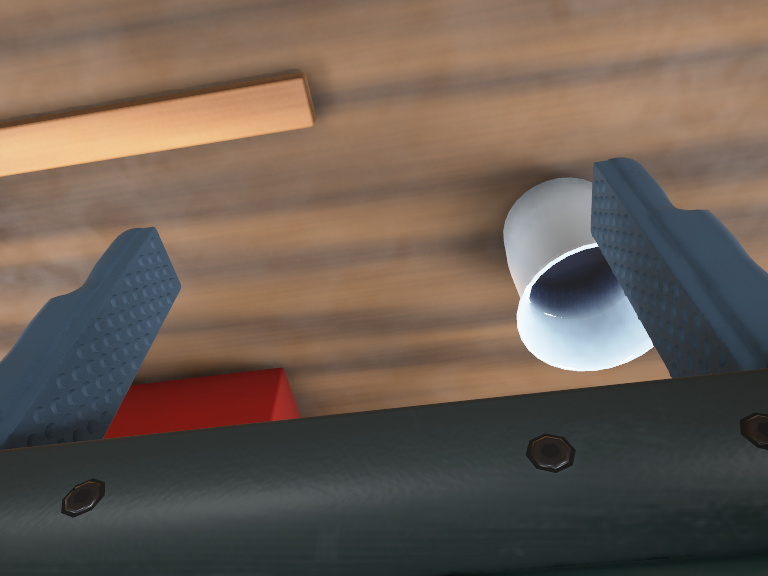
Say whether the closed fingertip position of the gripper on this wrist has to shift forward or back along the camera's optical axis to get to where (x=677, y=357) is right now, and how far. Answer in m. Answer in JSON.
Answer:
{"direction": "back", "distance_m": 0.051}

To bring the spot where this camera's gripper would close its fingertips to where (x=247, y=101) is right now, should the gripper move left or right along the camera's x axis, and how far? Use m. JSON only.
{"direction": "left", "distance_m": 0.073}

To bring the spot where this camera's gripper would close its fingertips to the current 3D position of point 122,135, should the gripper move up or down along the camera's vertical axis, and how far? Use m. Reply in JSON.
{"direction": "up", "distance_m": 0.072}

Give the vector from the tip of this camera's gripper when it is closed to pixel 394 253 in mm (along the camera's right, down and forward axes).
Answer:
(10, -8, 243)

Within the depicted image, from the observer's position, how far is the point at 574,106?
0.337 m

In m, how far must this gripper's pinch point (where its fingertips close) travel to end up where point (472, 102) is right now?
0.213

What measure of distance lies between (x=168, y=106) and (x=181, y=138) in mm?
19

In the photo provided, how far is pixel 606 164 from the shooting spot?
0.452 feet

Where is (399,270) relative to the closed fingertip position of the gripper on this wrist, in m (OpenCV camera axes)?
(0.014, 0.003, 0.250)

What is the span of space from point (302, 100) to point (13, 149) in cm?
17.4

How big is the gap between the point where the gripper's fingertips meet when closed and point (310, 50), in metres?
0.208

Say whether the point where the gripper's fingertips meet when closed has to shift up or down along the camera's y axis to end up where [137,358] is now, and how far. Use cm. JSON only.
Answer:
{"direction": "down", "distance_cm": 3.2}

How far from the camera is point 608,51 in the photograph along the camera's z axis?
1.048 ft

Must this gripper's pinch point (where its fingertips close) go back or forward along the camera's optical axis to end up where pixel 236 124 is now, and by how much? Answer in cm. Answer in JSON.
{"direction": "forward", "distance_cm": 17.9}

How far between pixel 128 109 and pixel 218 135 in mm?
50

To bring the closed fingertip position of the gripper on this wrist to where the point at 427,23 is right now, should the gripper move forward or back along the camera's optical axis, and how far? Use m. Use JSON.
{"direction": "forward", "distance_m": 0.160}

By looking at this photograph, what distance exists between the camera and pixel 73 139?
13.26 inches

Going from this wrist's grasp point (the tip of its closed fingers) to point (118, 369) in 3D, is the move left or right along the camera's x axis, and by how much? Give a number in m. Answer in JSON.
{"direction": "left", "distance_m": 0.055}

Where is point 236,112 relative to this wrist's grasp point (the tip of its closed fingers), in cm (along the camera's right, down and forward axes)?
(-8.0, -8.3, 17.5)

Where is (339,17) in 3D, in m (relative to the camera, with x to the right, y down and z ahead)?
(-0.024, -0.144, 0.311)
